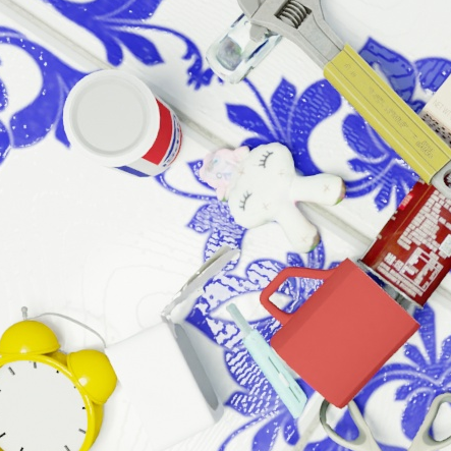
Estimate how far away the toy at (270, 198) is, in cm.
79.3
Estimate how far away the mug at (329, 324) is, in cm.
77.9
